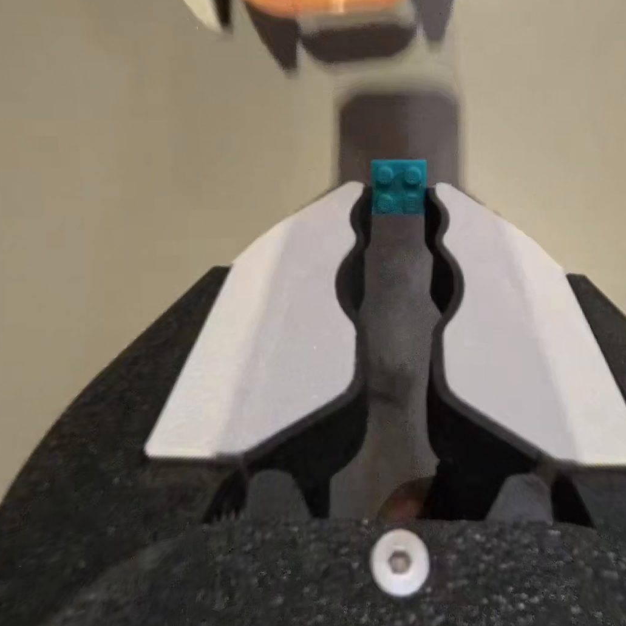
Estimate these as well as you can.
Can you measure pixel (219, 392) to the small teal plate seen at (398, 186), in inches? 3.2 inches.
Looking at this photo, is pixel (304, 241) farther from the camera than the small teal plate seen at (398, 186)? No.
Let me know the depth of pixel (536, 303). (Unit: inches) 3.3 inches.
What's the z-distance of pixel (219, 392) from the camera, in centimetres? 7.8 centimetres.
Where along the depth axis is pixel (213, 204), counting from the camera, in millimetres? 200 millimetres.
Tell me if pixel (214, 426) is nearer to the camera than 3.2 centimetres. No.
